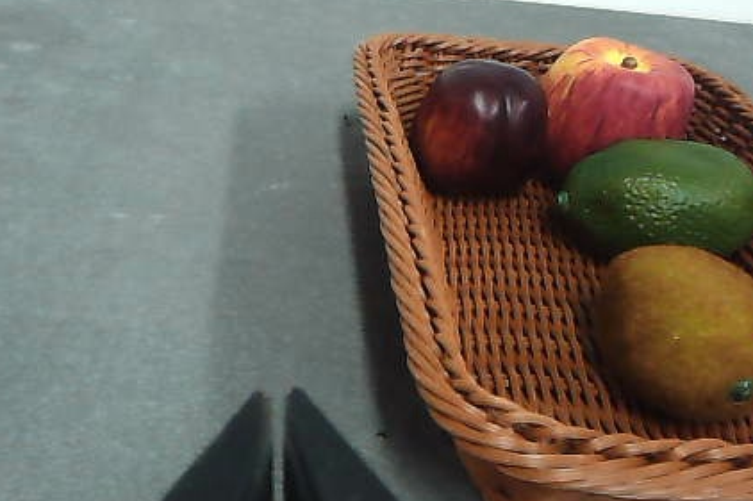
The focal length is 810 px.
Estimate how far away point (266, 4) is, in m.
0.640
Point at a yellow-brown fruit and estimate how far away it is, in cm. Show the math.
Location: (693, 332)
Edge pixels: (694, 248), (694, 418)
Size in pixels = 418 - 248 = 170 px
Real size ≈ 5.8 cm
Depth = focal length · real size / size in pixels = 810 · 5.8 / 170 = 27.6 cm
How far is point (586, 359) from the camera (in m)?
0.301
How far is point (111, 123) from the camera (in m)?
0.444
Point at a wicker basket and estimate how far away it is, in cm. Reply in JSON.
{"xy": [480, 328], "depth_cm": 31.1}
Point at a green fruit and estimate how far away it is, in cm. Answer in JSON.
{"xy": [659, 195], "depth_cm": 32.7}
